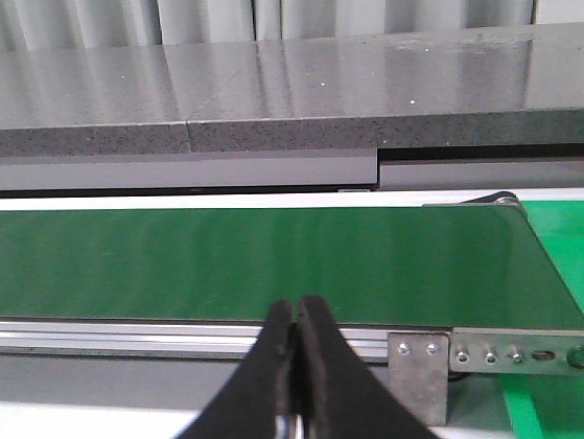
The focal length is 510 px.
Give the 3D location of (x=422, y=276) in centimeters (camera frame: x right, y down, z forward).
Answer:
(8.5, 3.7, 33.7)

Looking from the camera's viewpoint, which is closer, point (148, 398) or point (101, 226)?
point (148, 398)

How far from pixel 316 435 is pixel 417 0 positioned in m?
1.20

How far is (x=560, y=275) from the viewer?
328 millimetres

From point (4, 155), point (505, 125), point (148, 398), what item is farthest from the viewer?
point (4, 155)

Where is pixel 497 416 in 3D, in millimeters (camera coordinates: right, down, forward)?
(126, 120, 322)

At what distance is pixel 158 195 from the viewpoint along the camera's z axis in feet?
2.15

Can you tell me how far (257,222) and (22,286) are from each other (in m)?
0.17

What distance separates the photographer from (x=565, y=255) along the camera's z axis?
463 millimetres

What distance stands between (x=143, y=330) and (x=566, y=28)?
1021mm

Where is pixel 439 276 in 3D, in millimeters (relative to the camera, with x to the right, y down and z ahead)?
(95, 37, 336)

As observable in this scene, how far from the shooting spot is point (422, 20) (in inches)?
44.72

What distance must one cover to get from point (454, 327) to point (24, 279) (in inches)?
11.47

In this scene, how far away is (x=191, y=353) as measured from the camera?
32.1cm

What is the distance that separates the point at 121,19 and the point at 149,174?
0.73 metres

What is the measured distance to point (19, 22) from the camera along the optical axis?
4.075 ft

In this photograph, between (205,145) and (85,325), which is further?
(205,145)

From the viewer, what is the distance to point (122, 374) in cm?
37.9

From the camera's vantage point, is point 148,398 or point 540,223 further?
point 540,223

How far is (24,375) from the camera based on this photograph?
1.263ft

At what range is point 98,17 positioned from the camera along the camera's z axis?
1.19 meters

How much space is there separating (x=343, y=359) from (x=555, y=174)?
58.4 centimetres

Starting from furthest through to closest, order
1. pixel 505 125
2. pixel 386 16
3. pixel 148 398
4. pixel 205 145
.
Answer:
pixel 386 16, pixel 205 145, pixel 505 125, pixel 148 398
